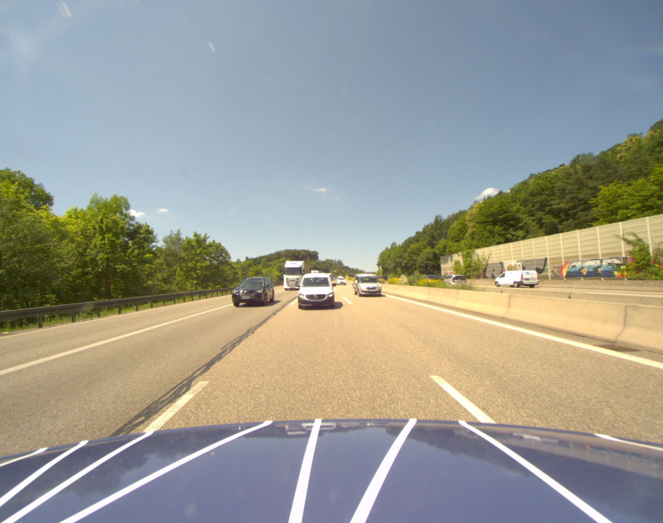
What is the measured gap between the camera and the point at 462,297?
12.6 meters

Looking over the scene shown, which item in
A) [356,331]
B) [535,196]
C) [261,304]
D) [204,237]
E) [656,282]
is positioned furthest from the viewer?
[535,196]

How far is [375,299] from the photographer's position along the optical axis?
20199 mm

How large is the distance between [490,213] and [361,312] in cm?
4553

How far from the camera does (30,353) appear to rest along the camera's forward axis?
6.31 metres

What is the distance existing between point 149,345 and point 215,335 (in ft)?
5.73

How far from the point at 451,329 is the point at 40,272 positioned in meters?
21.0

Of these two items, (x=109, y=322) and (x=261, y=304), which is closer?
(x=109, y=322)

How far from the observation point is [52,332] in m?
8.94

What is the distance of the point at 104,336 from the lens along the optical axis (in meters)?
8.15

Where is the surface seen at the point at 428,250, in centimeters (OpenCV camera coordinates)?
(2640, -281, 7927)

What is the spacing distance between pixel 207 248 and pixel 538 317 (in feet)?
121

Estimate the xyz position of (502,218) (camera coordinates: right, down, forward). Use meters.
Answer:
(29.01, -7.08, 50.14)

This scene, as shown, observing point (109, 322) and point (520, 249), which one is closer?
point (109, 322)

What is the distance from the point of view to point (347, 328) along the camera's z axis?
9.04 m

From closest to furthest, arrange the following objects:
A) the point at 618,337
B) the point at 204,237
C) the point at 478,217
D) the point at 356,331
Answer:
1. the point at 618,337
2. the point at 356,331
3. the point at 204,237
4. the point at 478,217

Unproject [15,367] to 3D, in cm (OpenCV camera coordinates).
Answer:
(-645, 215, 526)

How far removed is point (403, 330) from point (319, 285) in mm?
8707

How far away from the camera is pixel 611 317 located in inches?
245

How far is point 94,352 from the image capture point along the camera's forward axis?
20.5 feet

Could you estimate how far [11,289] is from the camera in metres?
15.8

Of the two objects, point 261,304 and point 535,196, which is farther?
point 535,196

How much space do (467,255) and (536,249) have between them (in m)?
16.9
